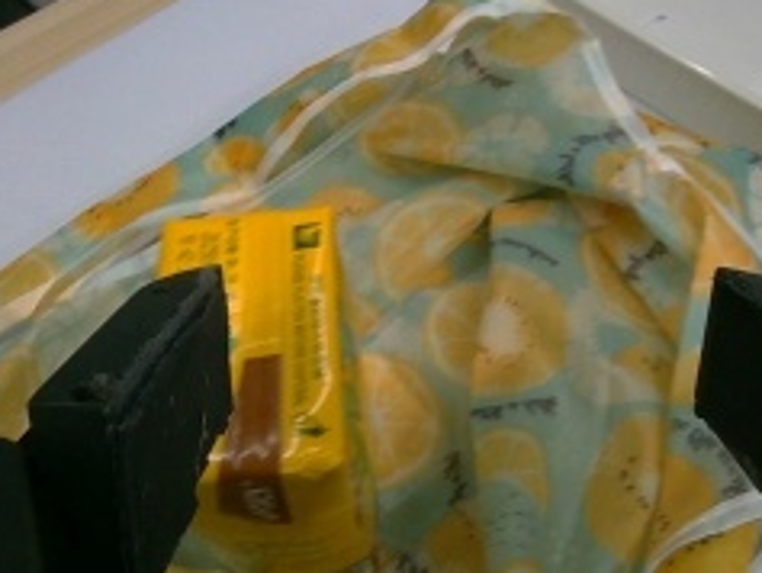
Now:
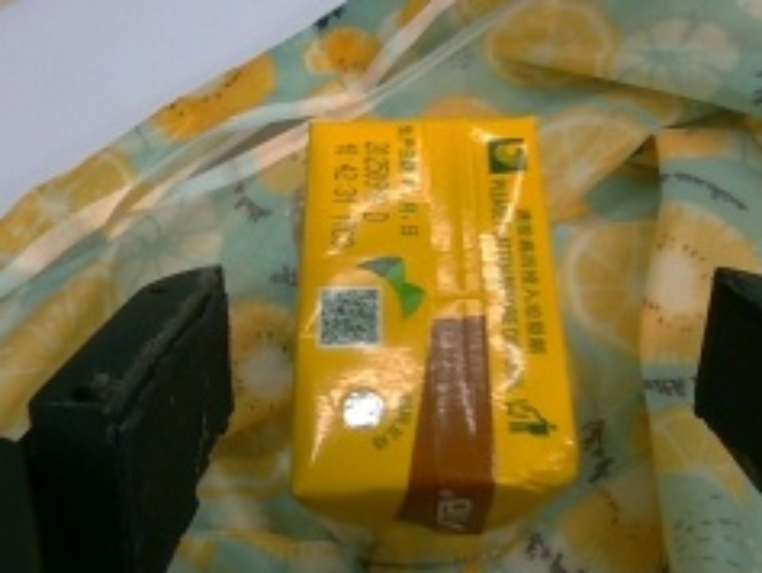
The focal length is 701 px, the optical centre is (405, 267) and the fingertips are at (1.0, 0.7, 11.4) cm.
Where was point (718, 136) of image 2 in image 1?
[541, 207]
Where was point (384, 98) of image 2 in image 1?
[273, 192]
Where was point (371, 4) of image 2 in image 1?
[257, 116]
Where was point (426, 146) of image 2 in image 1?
[247, 233]
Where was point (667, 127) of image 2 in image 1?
[505, 201]
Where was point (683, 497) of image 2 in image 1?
[490, 498]
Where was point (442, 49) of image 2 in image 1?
[320, 149]
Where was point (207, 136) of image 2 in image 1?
[120, 233]
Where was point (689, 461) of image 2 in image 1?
[497, 470]
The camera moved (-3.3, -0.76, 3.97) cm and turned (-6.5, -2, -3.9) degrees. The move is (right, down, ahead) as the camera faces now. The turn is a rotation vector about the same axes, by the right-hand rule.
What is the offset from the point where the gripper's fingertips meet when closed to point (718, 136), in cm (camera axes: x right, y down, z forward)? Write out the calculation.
In image 1: (541, 207)
Lens distortion: small
Corrected for the turn = (541, 207) rotated by (6.5, 2, 3.9) degrees = (576, 136)
Parallax in x = 576 - 718 = -142 px
Pixels from centre = 576 - 405 = 171 px
Depth = (focal length × move right - pixels from centre × move ahead) / parallax = (701 × (-3.3) - 171 × 3.97) / (-142) = (-2313.3 - 678.87) / (-142) = -2992.17 / (-142) = 21.1 cm
Right of the camera = (x - centre x) × depth / focal length = (718 - 405) × 21.1 / 701 = 9.4 cm
Down from the camera = (y - centre y) × depth / focal length = (136 - 267) × 21.1 / 701 = -3.9 cm
From the fingertips = (right, down, depth) - fingertips = (9.4, -3.9, 21.1) - (1.0, 0.7, 11.4) = (8.4, -4.6, 9.7) cm
Between the fingers? no
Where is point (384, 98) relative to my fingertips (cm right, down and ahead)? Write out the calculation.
In image 1: (273, 192)
Lens distortion: small
Corrected for the turn = (273, 192) rotated by (6.5, 2, 3.9) degrees = (304, 103)
Parallax in x = 304 - 384 = -80 px
Pixels from centre = 304 - 405 = -101 px
Depth = (focal length × move right - pixels from centre × move ahead) / parallax = (701 × (-3.3) - (-101) × 3.97) / (-80) = (-2313.3 - (-400.97)) / (-80) = -1912.33 / (-80) = 23.9 cm
Right of the camera = (x - centre x) × depth / focal length = (384 - 405) × 23.9 / 701 = -0.7 cm
Down from the camera = (y - centre y) × depth / focal length = (98 - 267) × 23.9 / 701 = -5.8 cm
From the fingertips = (right, down, depth) - fingertips = (-0.7, -5.8, 23.9) - (1.0, 0.7, 11.4) = (-1.7, -6.5, 12.5) cm
Between the fingers? no
